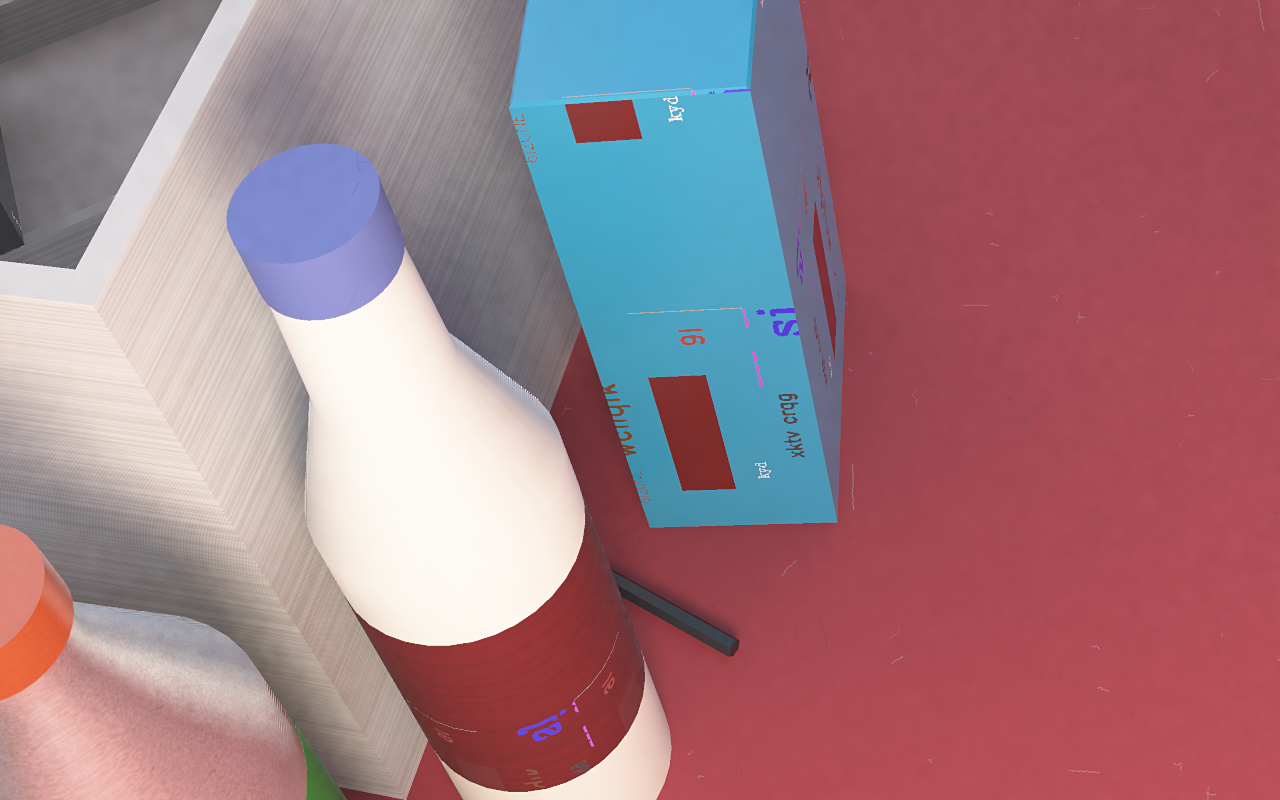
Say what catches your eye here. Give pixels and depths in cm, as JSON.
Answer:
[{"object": "box", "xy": [695, 244], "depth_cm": 50.3}]

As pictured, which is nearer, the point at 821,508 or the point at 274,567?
the point at 274,567

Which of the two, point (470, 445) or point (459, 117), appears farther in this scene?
point (459, 117)

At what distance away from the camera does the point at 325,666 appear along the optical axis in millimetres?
514

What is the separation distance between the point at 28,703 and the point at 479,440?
10.8 cm

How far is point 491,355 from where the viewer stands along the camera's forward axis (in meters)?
0.593

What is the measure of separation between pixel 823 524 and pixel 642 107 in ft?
0.580

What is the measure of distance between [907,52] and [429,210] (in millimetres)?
232

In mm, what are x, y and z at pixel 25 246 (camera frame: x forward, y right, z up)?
(554, -165, 41)

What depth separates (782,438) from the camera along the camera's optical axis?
0.567m

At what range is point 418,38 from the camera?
522 mm

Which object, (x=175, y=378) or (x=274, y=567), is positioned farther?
(x=274, y=567)

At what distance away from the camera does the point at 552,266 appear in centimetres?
63.1

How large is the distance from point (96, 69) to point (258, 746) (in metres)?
0.312

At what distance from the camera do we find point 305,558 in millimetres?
497

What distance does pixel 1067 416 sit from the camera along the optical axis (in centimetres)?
60.6

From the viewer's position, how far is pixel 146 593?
505mm

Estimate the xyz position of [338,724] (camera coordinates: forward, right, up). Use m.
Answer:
(0.540, -0.079, -0.085)
